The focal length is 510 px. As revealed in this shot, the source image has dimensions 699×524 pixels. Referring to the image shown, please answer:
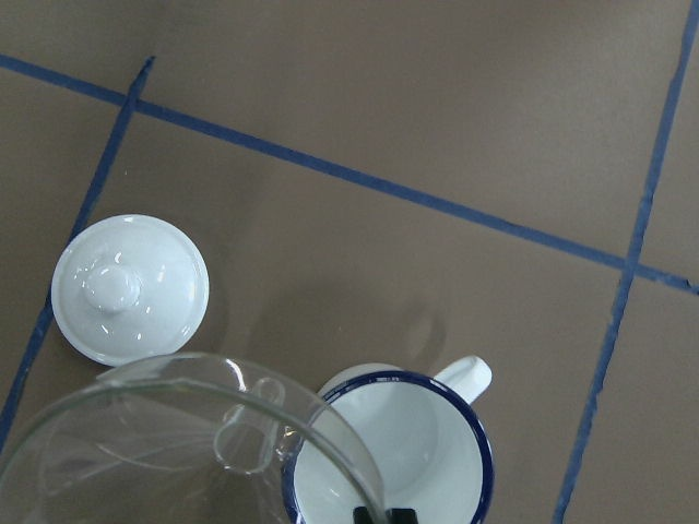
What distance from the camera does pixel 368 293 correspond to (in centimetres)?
37.6

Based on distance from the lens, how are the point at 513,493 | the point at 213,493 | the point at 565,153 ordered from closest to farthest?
the point at 213,493 < the point at 513,493 < the point at 565,153

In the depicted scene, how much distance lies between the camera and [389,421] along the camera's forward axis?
0.358 m

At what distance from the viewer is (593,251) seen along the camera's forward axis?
0.388 metres

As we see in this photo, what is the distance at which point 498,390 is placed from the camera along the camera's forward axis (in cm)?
37.5

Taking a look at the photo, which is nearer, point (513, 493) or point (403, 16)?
point (513, 493)

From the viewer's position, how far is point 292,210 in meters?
0.379

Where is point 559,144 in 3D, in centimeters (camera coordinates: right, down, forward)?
(16.2, -9.3, 39.4)

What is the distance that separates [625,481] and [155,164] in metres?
0.420

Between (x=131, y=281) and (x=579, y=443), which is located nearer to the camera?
(x=131, y=281)

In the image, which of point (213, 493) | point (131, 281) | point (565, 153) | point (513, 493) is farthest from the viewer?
point (565, 153)

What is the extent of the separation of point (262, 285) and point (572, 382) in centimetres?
24.1

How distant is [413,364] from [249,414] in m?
0.164

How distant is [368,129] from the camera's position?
1.270 ft

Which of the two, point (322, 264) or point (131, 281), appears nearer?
point (131, 281)

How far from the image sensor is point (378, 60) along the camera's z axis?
15.45 inches

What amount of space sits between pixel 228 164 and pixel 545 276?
0.829 feet

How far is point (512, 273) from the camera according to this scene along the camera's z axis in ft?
1.256

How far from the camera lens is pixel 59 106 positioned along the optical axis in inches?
14.84

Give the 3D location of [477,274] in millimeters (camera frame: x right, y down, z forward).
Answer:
(96, 7, 382)

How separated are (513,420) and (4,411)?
1.198ft

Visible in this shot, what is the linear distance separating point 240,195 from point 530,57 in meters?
0.250

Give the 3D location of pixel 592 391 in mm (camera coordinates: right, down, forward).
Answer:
(181, 94, 378)
